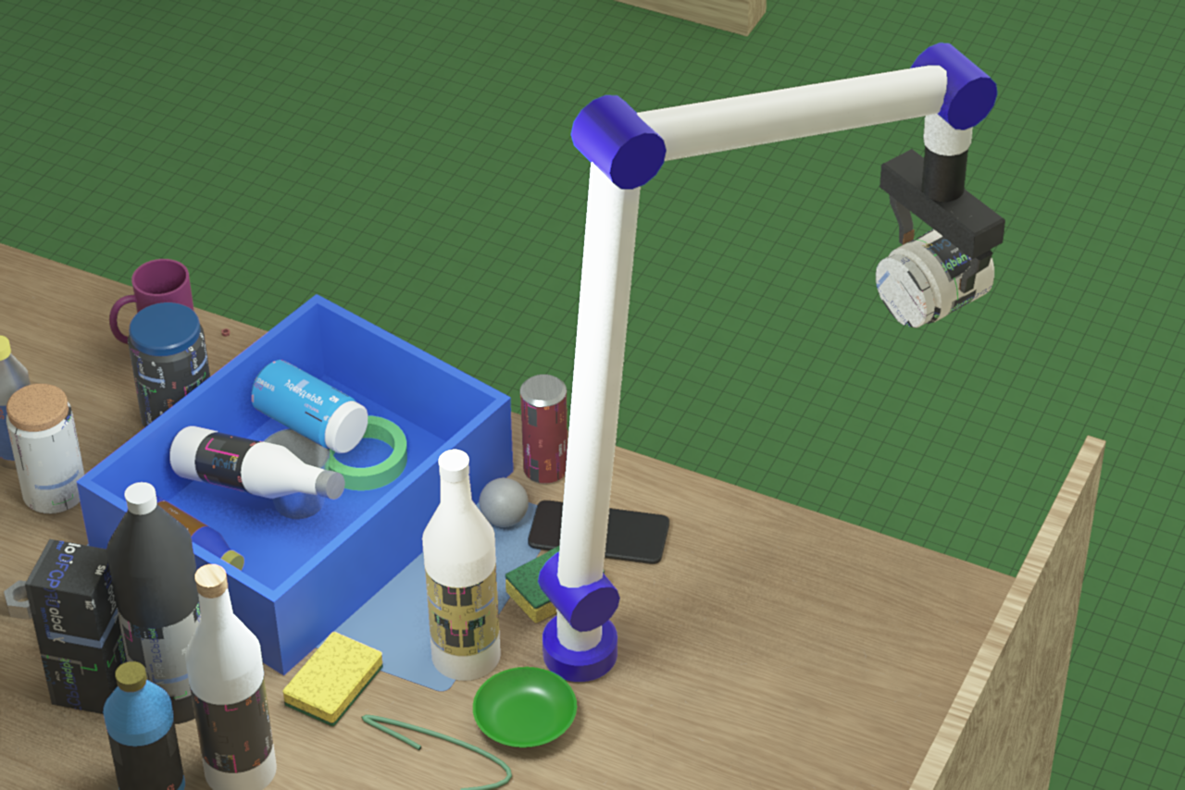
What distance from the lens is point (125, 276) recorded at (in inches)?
182.72

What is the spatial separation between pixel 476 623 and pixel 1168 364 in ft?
6.225

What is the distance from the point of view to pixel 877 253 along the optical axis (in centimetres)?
466.4

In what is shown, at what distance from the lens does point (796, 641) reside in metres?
3.010

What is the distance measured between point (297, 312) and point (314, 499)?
0.806 ft

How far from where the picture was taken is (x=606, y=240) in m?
2.589

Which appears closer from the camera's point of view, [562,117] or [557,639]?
[557,639]

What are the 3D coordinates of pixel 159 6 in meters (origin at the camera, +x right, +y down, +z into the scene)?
(-0.833, -0.749, 5.224)

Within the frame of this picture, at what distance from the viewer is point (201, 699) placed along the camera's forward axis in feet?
9.061

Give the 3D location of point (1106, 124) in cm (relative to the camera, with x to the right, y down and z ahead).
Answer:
(93.2, -49.1, 492.2)

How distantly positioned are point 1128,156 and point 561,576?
2.280 meters

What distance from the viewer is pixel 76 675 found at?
9.538 feet

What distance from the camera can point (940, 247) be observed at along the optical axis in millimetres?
2892

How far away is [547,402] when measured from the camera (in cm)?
310.3

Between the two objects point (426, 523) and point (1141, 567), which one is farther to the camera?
point (1141, 567)

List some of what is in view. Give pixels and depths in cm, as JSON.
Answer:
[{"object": "bottle", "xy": [155, 594], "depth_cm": 279.1}]

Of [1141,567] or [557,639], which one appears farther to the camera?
[1141,567]

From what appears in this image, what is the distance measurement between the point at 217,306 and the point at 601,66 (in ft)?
3.070
